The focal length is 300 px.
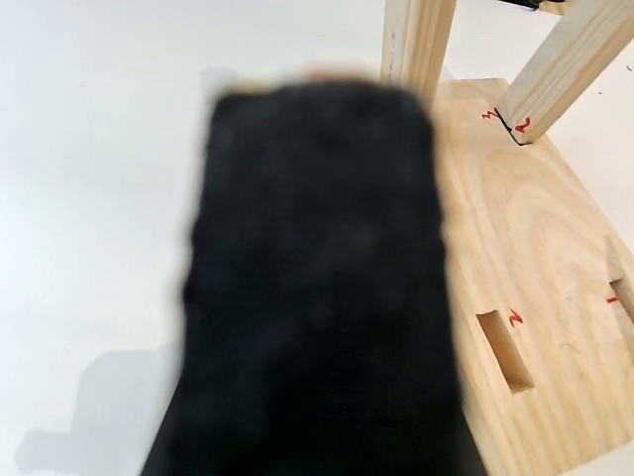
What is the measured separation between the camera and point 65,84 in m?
0.201

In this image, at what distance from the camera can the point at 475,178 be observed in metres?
0.180

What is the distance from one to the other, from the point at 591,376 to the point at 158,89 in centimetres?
29.9

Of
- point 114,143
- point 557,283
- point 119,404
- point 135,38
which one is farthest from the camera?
point 135,38

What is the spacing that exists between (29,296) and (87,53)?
18.2 cm

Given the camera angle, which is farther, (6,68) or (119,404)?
(6,68)

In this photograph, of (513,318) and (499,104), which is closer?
(513,318)

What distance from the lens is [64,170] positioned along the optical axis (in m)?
0.175

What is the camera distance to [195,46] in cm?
23.3

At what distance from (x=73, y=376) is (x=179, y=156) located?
5.09 inches

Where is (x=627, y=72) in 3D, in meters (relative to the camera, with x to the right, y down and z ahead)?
(0.323, -0.181, 0.301)

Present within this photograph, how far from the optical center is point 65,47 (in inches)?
8.53

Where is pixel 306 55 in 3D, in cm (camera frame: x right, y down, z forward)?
(-0.8, -15.6, 24.5)

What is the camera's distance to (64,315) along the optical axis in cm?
14.3

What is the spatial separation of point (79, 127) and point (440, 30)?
0.694ft

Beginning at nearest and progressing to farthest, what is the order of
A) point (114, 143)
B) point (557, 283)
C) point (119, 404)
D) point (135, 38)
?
point (119, 404) → point (557, 283) → point (114, 143) → point (135, 38)

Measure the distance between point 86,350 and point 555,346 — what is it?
0.712ft

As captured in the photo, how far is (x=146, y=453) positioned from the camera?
12.4 centimetres

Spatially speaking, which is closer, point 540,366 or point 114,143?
point 540,366

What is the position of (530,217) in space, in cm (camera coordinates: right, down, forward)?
(12.3, -1.7, 17.3)

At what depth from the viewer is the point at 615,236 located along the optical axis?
0.573ft

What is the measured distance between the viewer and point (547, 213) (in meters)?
0.175

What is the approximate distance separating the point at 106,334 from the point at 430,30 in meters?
0.201
